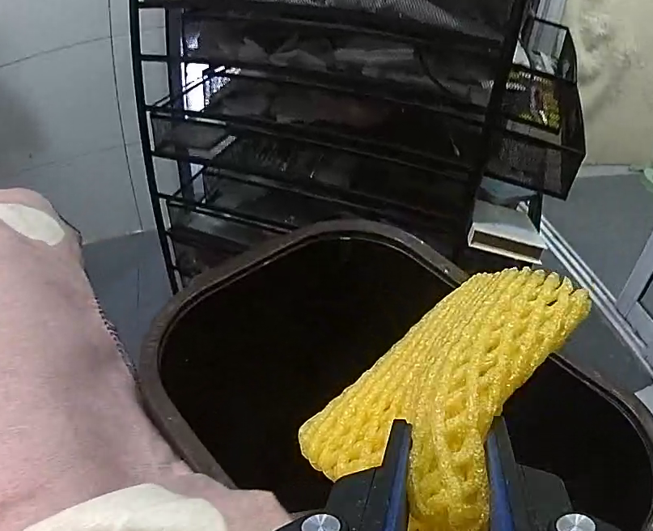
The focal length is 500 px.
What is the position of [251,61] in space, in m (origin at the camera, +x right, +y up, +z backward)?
(-0.099, 0.240, -0.554)

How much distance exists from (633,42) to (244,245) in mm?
1455

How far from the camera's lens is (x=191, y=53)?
1.925ft

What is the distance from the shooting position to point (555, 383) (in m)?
0.280

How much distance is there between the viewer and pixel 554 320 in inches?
4.81

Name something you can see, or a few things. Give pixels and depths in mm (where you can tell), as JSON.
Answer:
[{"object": "brown bin", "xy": [643, 452], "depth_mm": 224}, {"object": "yellow foam net", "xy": [449, 388]}]

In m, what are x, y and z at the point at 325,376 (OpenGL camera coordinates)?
(-0.002, -0.099, -0.441)

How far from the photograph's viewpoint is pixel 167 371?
0.922 feet

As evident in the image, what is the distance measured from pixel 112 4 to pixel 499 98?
0.975 metres

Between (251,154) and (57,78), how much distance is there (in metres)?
0.769

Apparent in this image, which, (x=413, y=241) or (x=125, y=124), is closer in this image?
(x=413, y=241)

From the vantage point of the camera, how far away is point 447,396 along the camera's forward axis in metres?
0.110

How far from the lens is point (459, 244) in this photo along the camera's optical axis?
0.571 m

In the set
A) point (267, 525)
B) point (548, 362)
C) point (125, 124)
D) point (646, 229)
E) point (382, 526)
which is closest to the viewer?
point (382, 526)

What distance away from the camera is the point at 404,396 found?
122mm

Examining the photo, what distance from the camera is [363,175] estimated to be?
616mm

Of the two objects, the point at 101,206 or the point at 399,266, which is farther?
the point at 101,206

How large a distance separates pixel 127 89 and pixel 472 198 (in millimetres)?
969
